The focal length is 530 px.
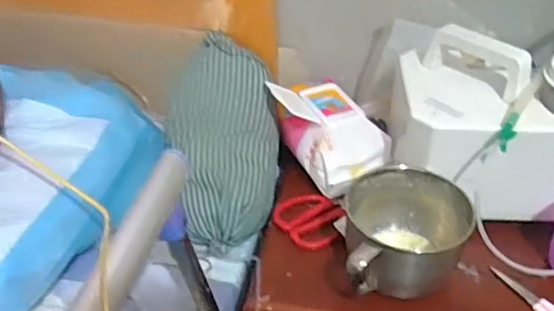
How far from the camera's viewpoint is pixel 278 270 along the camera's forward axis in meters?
0.625

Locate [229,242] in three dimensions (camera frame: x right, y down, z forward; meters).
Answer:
(-0.062, 0.116, 0.714)

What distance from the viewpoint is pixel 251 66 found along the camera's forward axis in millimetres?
750

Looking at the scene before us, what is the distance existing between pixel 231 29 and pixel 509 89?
0.396m

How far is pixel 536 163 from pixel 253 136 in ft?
1.198

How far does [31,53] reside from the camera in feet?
2.721

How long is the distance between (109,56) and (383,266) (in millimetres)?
525

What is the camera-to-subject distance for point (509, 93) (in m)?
0.613

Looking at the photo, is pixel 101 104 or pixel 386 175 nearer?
pixel 386 175

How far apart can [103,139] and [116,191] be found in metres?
0.085

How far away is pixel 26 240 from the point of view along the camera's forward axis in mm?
566

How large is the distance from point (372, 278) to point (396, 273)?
0.028 meters

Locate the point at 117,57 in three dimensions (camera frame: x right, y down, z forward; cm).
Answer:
(-23.9, -14.8, 83.5)

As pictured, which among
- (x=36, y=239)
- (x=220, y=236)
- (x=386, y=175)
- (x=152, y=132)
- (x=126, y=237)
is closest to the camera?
(x=126, y=237)

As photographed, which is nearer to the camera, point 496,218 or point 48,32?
point 496,218

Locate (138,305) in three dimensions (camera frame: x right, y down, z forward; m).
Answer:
(-0.158, 0.173, 0.618)

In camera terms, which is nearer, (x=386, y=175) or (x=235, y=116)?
(x=386, y=175)

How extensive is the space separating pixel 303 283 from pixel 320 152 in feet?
0.571

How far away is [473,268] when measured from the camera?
0.615 m

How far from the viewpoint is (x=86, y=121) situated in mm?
736

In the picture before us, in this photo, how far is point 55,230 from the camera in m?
0.587

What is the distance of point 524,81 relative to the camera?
1.968 ft

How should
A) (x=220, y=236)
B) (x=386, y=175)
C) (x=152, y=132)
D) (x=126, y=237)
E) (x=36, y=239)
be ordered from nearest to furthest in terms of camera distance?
(x=126, y=237) < (x=36, y=239) < (x=386, y=175) < (x=220, y=236) < (x=152, y=132)
